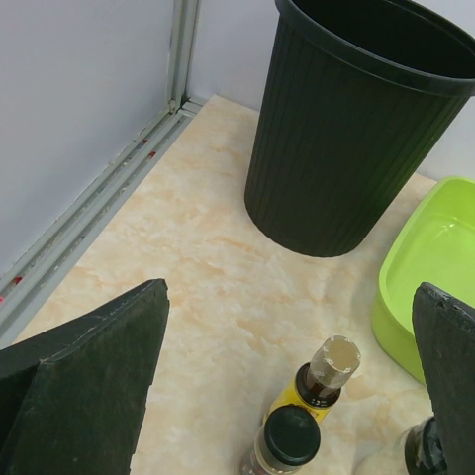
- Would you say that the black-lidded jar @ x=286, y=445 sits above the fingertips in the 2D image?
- No
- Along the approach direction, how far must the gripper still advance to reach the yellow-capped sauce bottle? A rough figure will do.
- 3 cm
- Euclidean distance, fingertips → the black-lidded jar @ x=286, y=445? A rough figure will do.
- 18 cm
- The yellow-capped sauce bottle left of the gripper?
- No
